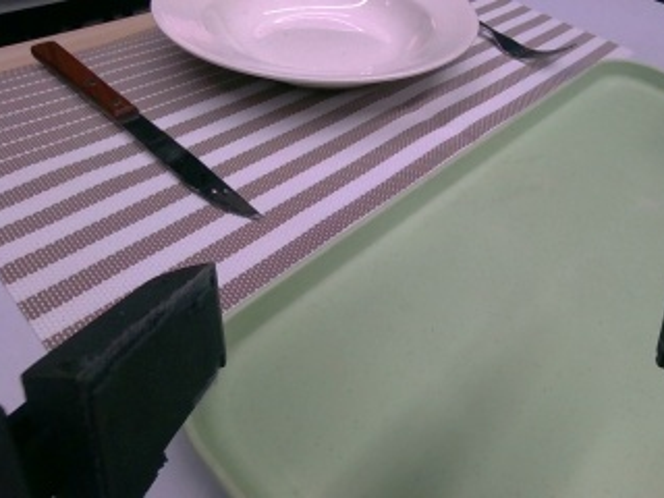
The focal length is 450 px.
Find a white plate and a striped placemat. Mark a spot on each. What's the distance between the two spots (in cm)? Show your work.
White plate: pixel (301, 42), depth ≈ 31.7 cm
Striped placemat: pixel (84, 223), depth ≈ 20.1 cm
Offset across the image ≈ 15.3 cm
Depth offset = 31.7 - 20.1 = 11.6 cm
Total distance = sqrt(offset across the image^2 + depth offset^2) = sqrt(15.3^2 + 11.6^2) = 19.2 cm
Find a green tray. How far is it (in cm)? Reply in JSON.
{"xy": [440, 372], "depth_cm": 17.0}
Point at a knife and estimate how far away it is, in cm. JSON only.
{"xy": [204, 181], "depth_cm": 22.5}
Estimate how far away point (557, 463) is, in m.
0.151
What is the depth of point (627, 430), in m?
0.161
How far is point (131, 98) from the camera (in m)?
0.266
